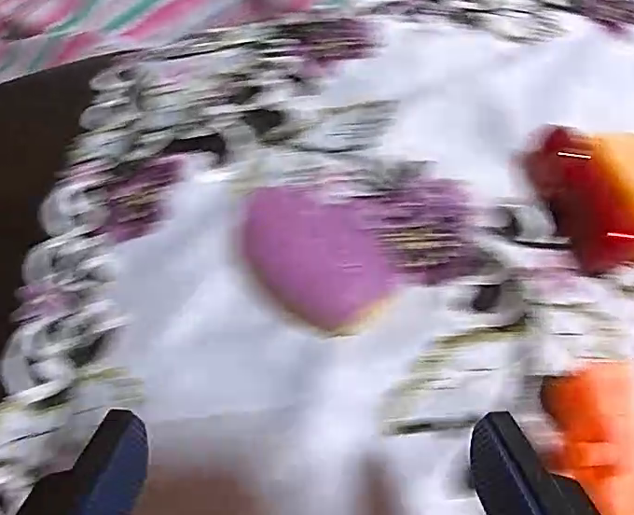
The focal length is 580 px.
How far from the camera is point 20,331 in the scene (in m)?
0.246

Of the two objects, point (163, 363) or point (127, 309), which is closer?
point (163, 363)

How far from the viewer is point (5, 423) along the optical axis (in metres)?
0.216

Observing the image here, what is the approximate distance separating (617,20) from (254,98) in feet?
0.805

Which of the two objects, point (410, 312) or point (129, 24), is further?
point (129, 24)

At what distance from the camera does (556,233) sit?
0.234 metres

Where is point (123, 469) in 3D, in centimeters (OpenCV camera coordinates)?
(-3.7, 4.0, 10.0)

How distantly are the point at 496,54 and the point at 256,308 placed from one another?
20.9 cm

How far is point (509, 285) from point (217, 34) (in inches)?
10.61

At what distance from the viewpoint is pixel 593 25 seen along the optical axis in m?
0.320

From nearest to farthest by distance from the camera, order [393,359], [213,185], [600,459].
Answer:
[600,459]
[393,359]
[213,185]

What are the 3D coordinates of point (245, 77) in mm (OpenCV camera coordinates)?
(-42, -106, 325)

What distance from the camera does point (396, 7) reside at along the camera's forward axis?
0.354 meters

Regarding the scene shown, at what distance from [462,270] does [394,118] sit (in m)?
0.100

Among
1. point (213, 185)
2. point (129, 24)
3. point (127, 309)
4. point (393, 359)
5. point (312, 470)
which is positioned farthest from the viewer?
point (129, 24)

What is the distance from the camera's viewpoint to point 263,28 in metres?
0.369

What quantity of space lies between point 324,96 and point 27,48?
420 mm

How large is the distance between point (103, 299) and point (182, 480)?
3.81 inches

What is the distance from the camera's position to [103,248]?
26.6 centimetres

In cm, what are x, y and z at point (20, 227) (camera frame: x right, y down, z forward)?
(-16.7, -1.8, 29.2)

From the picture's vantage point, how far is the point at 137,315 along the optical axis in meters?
0.238

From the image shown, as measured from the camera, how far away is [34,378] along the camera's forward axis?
0.229 metres

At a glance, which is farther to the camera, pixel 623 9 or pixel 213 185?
pixel 623 9
